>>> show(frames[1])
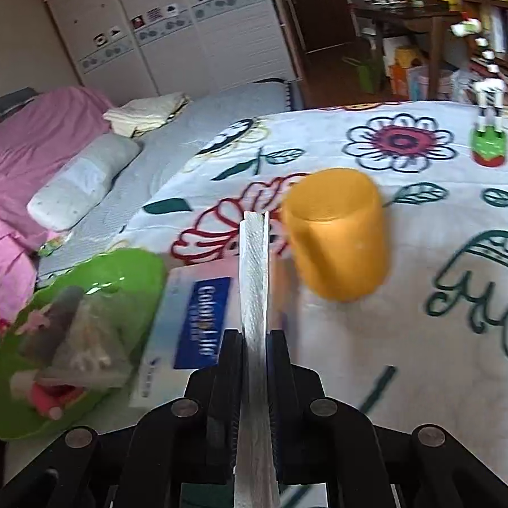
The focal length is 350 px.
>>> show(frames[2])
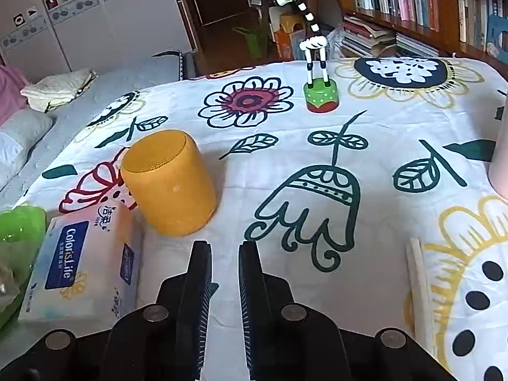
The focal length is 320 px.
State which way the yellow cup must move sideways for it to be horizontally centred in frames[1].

Left

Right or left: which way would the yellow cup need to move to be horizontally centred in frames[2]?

Right

